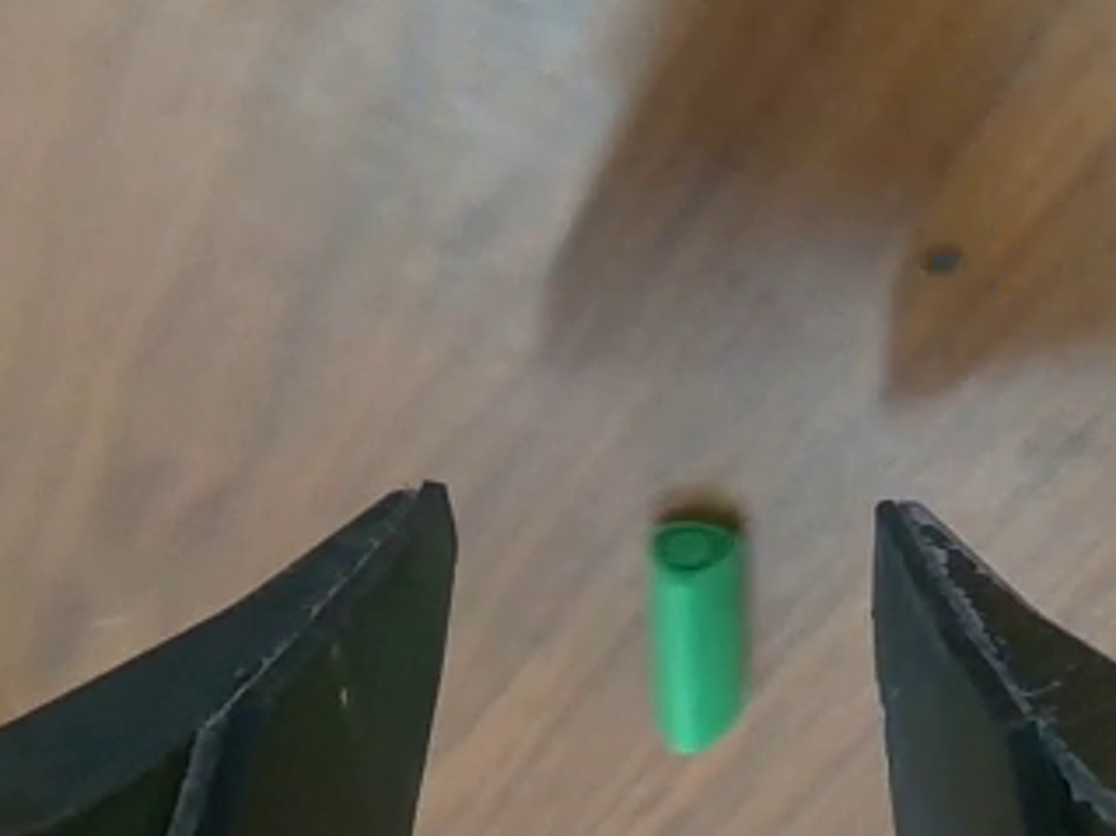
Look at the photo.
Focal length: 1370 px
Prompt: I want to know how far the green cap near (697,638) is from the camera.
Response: 0.175 meters

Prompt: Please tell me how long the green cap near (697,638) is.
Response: 0.034 meters

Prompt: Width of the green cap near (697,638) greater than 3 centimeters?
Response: nope

